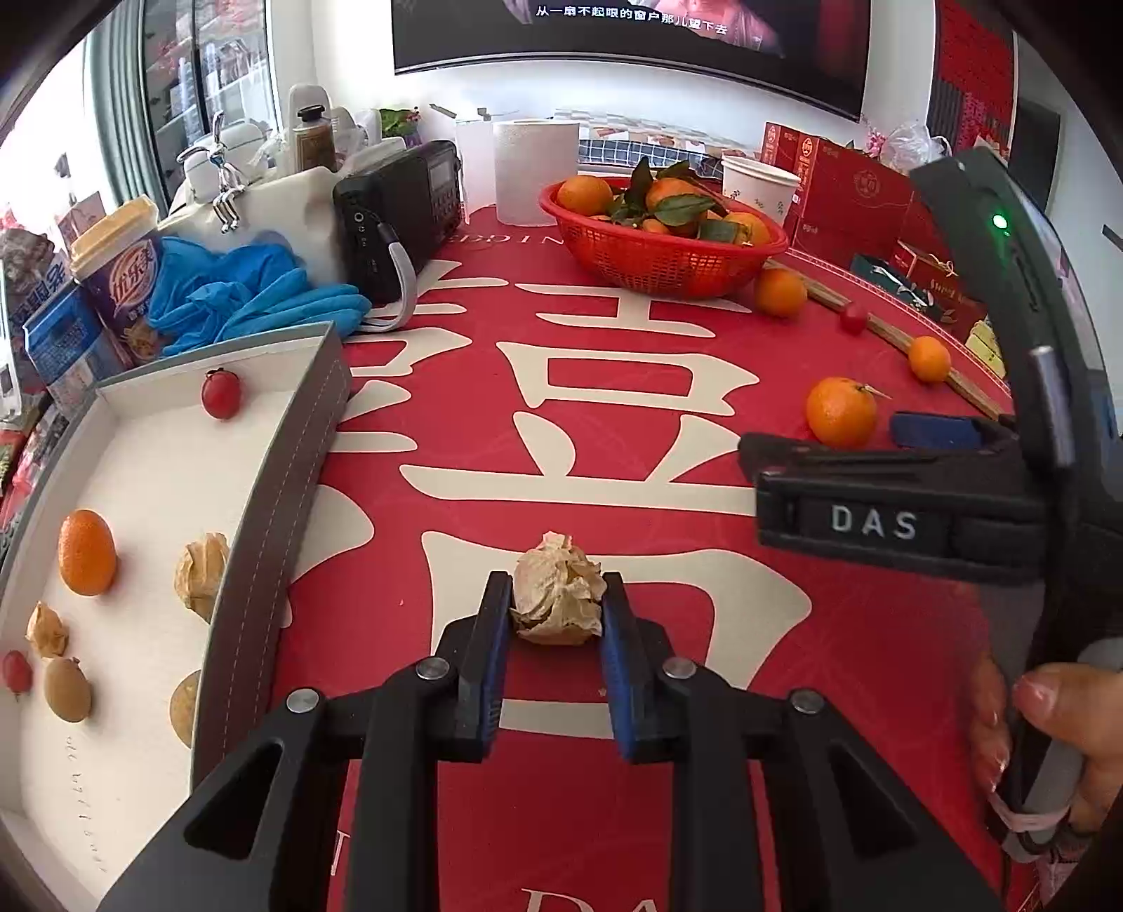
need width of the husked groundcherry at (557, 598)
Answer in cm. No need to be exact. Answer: 2 cm
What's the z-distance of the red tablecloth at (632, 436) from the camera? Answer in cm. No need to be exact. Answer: 17 cm
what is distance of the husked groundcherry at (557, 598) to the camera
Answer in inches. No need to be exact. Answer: 4 in
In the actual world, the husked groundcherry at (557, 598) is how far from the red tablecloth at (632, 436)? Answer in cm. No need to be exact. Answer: 9 cm
